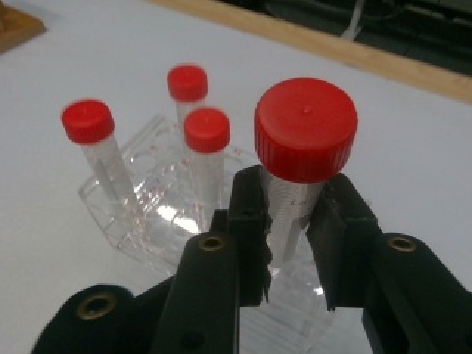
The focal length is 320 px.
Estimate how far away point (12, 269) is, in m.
0.223
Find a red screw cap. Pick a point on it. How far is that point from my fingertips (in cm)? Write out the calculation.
Where the fingertips would meet: pixel (281, 195), depth ≈ 11.2 cm
Red screw cap: pixel (86, 115), depth ≈ 14.3 cm
Ahead = object depth - fingertip depth = 14.3 - 11.2 = 3.1 cm
Right of the fingertips ≈ -8.5 cm
Down from the fingertips ≈ -3.4 cm
Total distance = sqrt(ahead^2 + right^2 + down^2) = sqrt(3.1^2 + (-8.5)^2 + (-3.4)^2) = 9.7 cm
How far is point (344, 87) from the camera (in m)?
0.376
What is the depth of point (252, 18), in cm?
50.4
